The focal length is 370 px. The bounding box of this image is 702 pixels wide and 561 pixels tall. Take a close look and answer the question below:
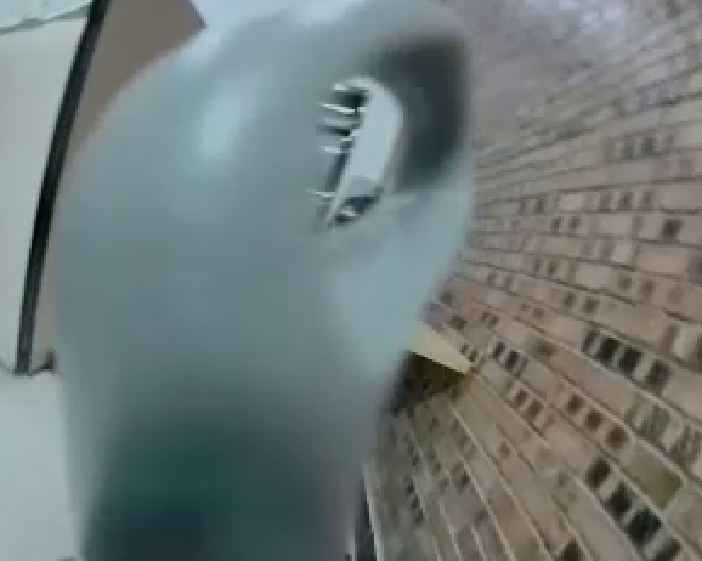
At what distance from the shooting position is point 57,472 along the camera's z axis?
2.375ft

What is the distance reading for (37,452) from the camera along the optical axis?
0.74m

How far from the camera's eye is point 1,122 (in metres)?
0.94

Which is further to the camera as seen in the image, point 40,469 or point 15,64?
point 15,64

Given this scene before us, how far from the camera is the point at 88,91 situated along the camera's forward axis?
1.00m

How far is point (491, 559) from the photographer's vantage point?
2.034ft

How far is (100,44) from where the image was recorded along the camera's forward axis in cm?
98.0

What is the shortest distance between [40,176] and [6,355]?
751 mm

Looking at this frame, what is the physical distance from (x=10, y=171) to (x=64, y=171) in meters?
0.24

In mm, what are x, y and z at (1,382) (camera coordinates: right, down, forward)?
(-1272, 346, 910)

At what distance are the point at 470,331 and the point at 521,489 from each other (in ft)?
1.91

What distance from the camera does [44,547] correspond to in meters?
0.50

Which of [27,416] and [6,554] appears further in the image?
[27,416]

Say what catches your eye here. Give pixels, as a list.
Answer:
- broom handle (234,397)

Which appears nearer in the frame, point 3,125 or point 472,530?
point 472,530

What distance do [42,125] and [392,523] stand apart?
5.703 feet

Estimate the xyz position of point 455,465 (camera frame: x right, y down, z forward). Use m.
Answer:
(0.292, 0.450, 0.916)

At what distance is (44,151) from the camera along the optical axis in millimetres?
940
